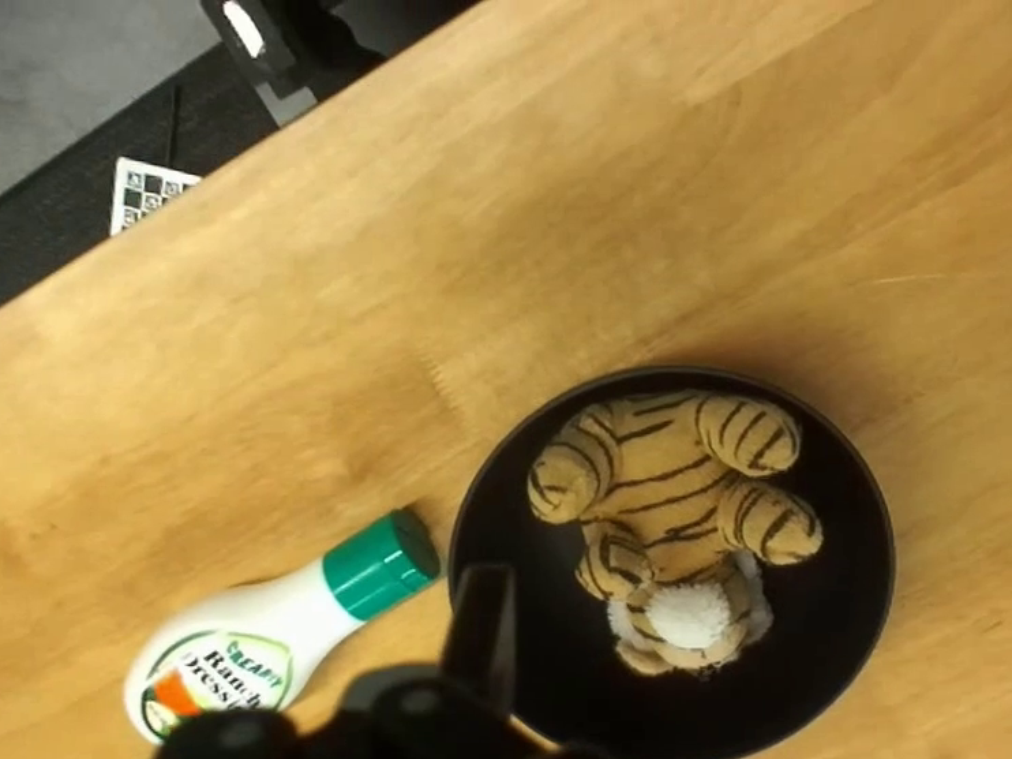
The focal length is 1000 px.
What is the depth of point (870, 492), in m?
0.369
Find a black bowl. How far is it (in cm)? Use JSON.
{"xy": [668, 729], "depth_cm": 43.6}
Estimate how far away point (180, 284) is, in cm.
41.0
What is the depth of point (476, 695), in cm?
12.0
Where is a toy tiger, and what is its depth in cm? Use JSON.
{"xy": [668, 493], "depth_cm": 37.8}
